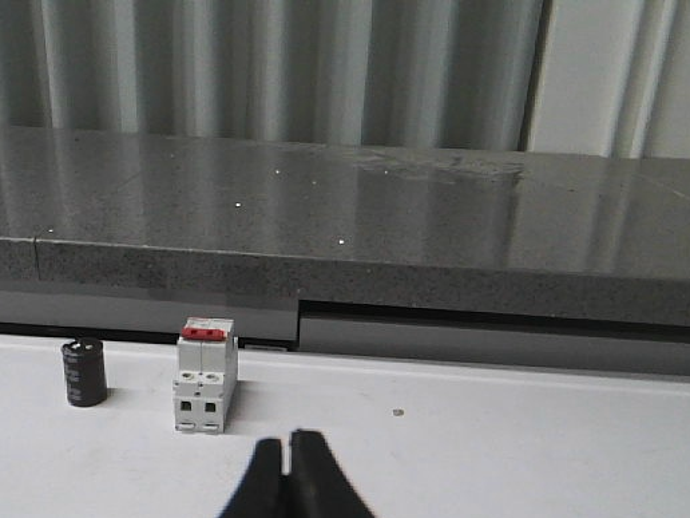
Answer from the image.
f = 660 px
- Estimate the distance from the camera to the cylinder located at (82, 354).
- It's roughly 0.489 m from the lens.
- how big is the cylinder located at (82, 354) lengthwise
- Roughly 0.053 m at its longest.
